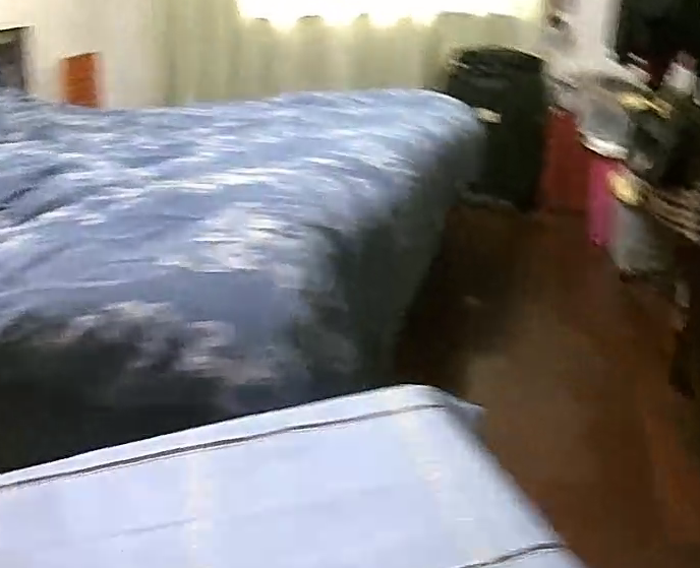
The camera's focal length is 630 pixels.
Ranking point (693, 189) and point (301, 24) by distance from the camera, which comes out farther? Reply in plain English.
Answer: It's point (301, 24).
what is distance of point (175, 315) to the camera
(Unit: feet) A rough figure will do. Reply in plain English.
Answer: Maybe 2 feet.
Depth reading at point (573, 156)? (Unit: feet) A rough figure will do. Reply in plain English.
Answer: Looks like 9 feet.
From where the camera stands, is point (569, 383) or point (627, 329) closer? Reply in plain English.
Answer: Point (569, 383) is in front.
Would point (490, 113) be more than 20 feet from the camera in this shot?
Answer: No
